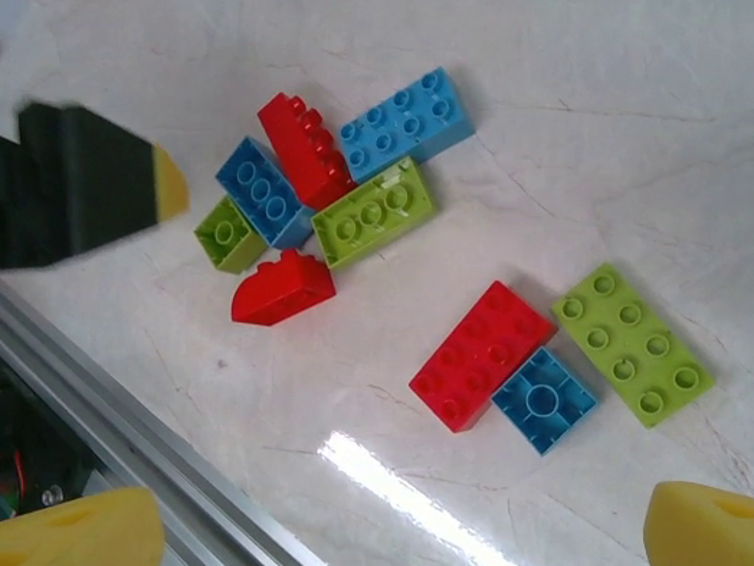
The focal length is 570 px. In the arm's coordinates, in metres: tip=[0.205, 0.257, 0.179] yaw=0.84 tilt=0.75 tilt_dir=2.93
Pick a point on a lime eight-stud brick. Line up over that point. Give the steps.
Lime eight-stud brick: pixel (646, 363)
Going straight down, the gripper lands at: (558, 448)
Gap right in the picture ≈ 0.036 m
Gap up in the picture ≈ 0.033 m
Picture right, in the arm's axes = (cos(yaw), sin(yaw)) = (cos(0.84), sin(0.84)) = (0.667, 0.745)
Picture up, in the arm's axes = (-sin(yaw), cos(yaw)) = (-0.745, 0.667)
Move = gap right × picture right + gap up × picture up = 0.036 × (0.667, 0.745) + 0.033 × (-0.745, 0.667) = (-0.001, 0.049) m
Goal = tip + move = (0.205, 0.257) + (-0.001, 0.049) = (0.204, 0.306) m
Length of the move = √((-0.001)² + 0.049²) = 0.049 m
Already lined up (within 0.02 m)? 0.049 ≥ 0.02, so no
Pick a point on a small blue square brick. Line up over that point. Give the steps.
Small blue square brick: pixel (540, 399)
Going straight down, the gripper lands at: (558, 448)
Gap right in the picture ≈ -0.006 m
Gap up in the picture ≈ 0.019 m
Picture right, in the arm's axes = (cos(yaw), sin(yaw)) = (cos(0.84), sin(0.84)) = (0.667, 0.745)
Picture up, in the arm's axes = (-sin(yaw), cos(yaw)) = (-0.745, 0.667)
Move = gap right × picture right + gap up × picture up = -0.006 × (0.667, 0.745) + 0.019 × (-0.745, 0.667) = (-0.018, 0.008) m
Goal = tip + move = (0.205, 0.257) + (-0.018, 0.008) = (0.187, 0.265) m
Length of the move = √((-0.018)² + 0.008²) = 0.01970 m
Already lined up (within 0.02 m)? 0.01970 < 0.02, so yes
